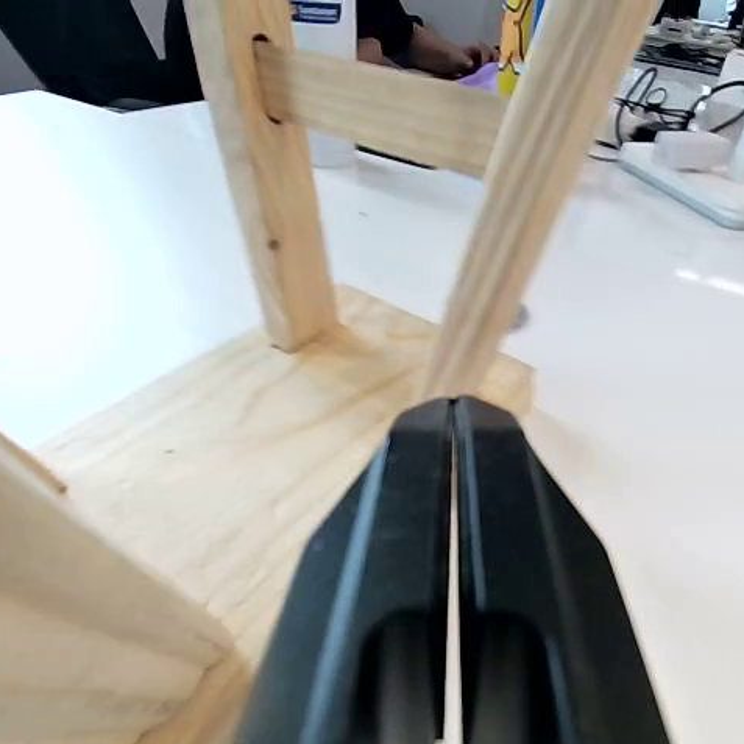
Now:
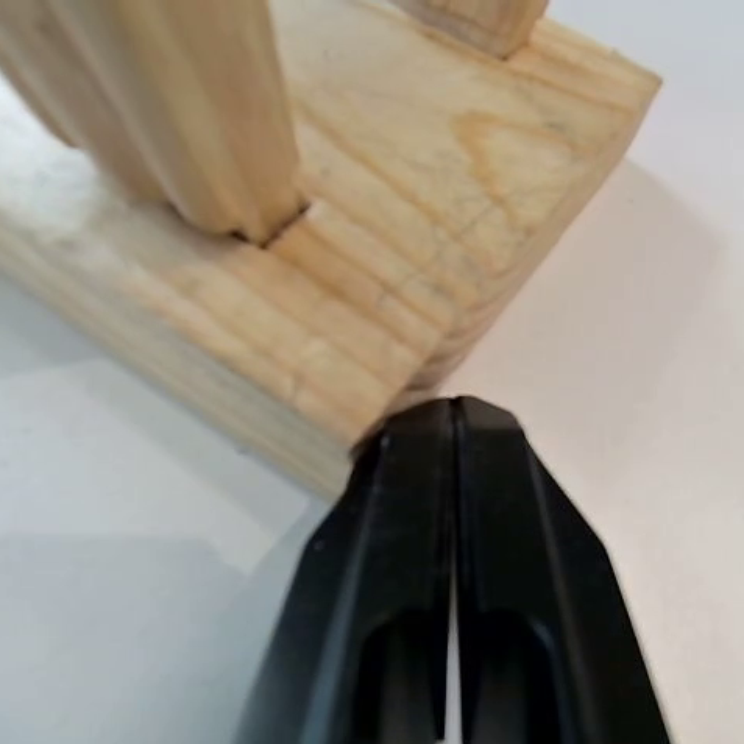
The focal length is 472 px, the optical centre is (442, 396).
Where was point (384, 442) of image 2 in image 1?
on the gripper
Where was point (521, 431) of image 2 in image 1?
on the gripper
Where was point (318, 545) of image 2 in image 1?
on the gripper
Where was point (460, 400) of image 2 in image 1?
on the gripper
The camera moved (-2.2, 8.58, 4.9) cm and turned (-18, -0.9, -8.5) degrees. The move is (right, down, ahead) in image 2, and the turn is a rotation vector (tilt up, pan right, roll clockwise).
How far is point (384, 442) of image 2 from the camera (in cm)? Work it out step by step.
Same point in image 1: it moves with the camera, so can't triangulate
Depth by eye ≈ 7.2 cm
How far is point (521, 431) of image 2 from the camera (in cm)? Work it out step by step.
Same point in image 1: it moves with the camera, so can't triangulate
Depth by eye ≈ 7.5 cm
